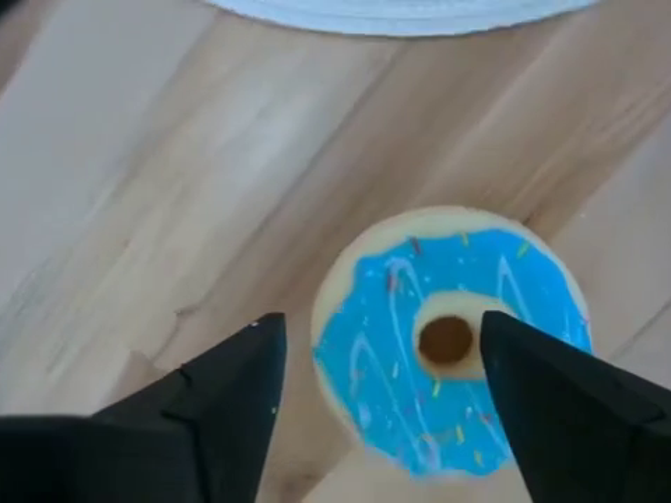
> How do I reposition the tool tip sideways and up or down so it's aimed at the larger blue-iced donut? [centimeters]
1.9 centimetres to the right, then 1.4 centimetres down
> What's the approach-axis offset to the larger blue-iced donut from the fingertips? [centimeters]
1.6 centimetres
